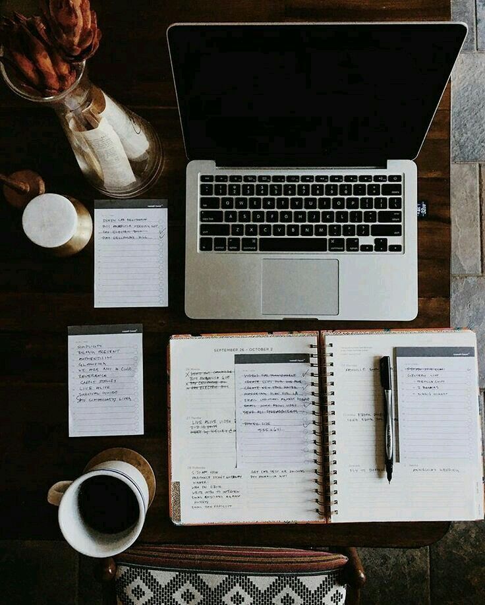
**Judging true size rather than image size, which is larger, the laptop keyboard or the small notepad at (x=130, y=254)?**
The laptop keyboard.

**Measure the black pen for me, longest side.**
16.0 centimeters.

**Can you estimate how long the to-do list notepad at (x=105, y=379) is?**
14.3 centimeters.

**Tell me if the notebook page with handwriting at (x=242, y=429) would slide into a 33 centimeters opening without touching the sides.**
Yes.

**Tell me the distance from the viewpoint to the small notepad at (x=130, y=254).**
109.5 centimeters.

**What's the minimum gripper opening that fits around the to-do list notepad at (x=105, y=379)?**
9.6 centimeters.

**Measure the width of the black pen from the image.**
1.0 centimeters.

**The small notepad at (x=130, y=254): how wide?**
9.6 centimeters.

